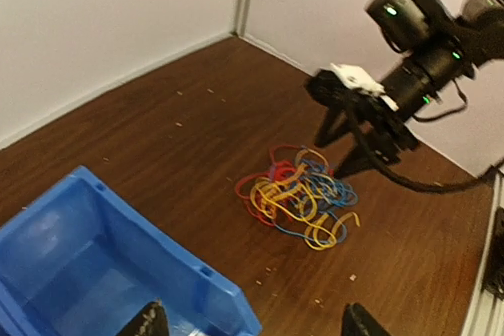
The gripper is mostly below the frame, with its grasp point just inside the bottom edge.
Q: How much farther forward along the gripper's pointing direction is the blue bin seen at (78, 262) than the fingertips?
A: Still 199 millimetres.
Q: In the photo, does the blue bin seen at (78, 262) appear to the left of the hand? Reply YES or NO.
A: YES
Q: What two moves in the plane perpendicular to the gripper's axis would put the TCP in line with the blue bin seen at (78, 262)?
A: Shift 210 millimetres left and 184 millimetres down.
